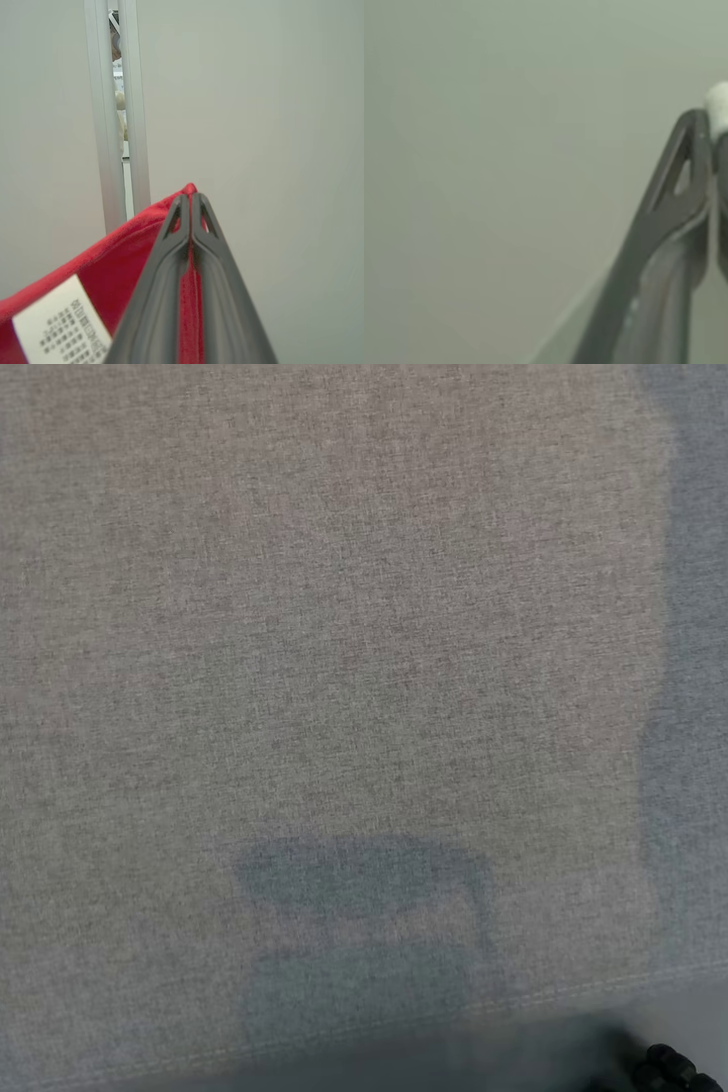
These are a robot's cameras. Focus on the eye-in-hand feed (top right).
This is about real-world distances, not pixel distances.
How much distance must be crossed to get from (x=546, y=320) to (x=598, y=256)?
6.3cm

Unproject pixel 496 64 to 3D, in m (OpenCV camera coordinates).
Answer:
(-0.038, -0.092, 0.440)

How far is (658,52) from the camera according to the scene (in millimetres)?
454

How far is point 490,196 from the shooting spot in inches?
17.81

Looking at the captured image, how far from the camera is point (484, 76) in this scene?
440 mm

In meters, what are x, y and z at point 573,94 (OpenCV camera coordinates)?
(0.021, -0.071, 0.451)

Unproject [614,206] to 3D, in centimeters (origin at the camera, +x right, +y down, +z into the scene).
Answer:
(5.7, 2.0, 46.7)

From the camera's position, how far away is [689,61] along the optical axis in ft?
1.506

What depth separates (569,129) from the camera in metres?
0.454

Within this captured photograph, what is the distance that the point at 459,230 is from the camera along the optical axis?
17.78 inches

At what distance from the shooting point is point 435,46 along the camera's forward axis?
0.433 m

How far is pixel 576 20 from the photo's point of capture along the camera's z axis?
1.452 feet

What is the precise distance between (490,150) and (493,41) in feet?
0.276

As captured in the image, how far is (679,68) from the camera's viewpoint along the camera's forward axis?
459mm

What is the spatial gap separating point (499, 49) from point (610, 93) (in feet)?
0.309

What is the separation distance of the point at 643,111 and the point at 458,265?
18.7 centimetres
